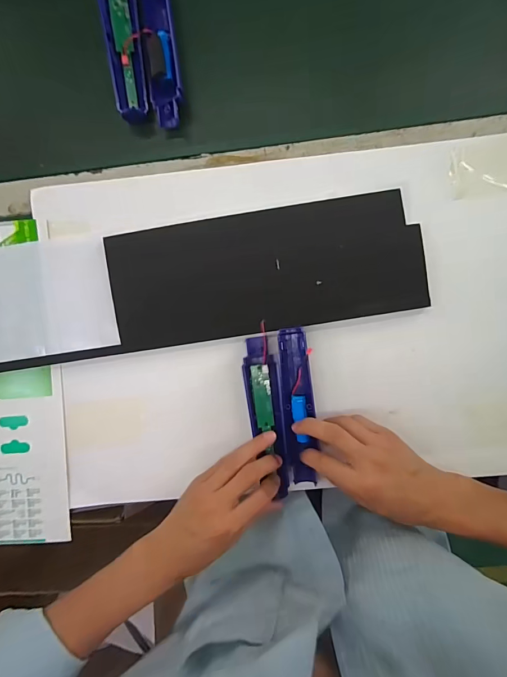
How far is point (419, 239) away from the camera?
1.240ft

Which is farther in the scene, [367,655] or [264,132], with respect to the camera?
[264,132]

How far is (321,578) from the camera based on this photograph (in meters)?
0.333

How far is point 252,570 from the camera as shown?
0.393 m

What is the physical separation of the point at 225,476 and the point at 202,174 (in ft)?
1.075

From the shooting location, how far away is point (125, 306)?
0.407 m

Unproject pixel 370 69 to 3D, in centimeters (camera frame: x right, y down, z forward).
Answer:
(14.4, -32.6, 43.2)

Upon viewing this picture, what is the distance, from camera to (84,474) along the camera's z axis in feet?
1.348

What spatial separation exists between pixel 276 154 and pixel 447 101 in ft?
0.666

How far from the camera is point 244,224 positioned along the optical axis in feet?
1.411

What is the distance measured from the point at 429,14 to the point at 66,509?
68.7 centimetres

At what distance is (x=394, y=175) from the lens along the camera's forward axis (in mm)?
379

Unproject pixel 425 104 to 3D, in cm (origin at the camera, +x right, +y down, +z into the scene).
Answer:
(20.1, -27.0, 40.7)

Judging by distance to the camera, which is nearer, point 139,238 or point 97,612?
point 97,612

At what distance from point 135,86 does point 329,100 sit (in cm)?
23.9

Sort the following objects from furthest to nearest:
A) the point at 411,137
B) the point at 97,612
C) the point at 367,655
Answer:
the point at 411,137, the point at 97,612, the point at 367,655

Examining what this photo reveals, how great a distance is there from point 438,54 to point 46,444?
0.628m

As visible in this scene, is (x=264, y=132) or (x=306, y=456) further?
(x=264, y=132)

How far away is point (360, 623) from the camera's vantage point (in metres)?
0.271

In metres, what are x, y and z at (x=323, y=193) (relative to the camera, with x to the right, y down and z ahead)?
(0.081, -0.165, 0.403)

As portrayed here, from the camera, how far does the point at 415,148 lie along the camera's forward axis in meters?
0.375

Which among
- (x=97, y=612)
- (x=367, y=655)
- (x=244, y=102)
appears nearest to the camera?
(x=367, y=655)

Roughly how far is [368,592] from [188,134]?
51.2 cm
